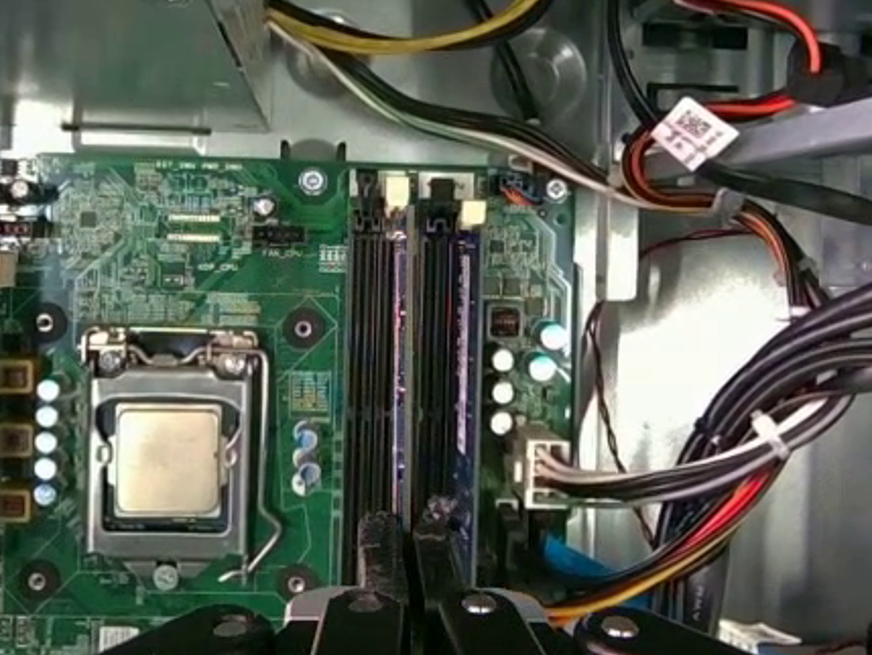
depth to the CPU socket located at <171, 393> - 230 mm.
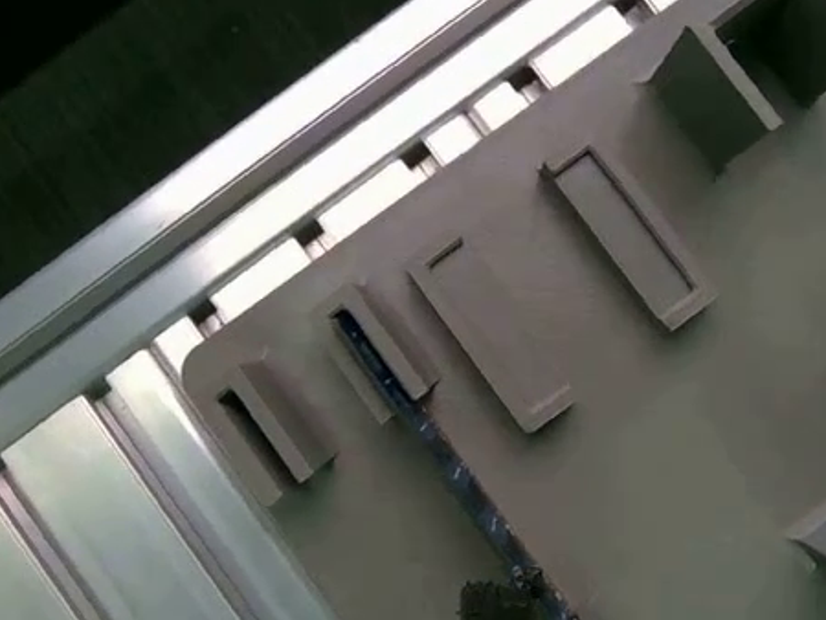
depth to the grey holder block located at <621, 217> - 199 mm.
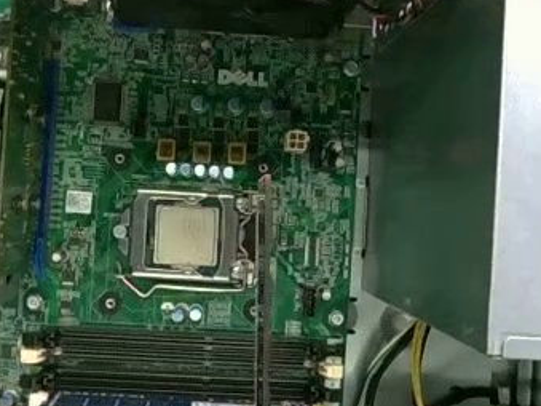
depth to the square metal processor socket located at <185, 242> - 326 mm.
